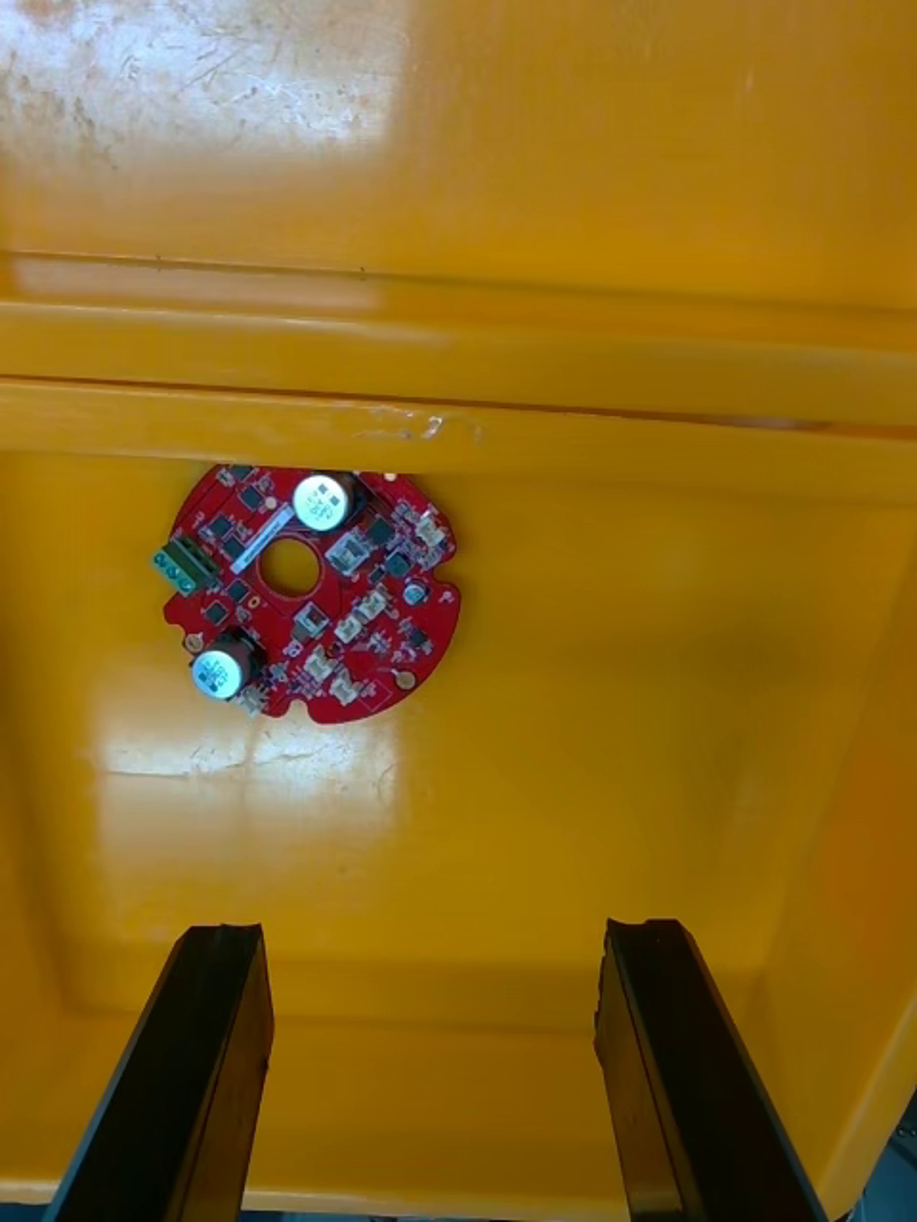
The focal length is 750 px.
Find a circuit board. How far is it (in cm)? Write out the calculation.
Location: (377, 617)
Endpoints: (174, 587), (458, 604)
Size in the image = √((458 − 174)² + (604 − 587)²) = 285 px
True size ≈ 8.6 cm
Distance = focal length × true size / size in the image = 750 × 8.6 / 285 = 22.6 cm
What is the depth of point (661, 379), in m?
0.150
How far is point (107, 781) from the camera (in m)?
0.276
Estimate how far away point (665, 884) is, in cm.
29.5
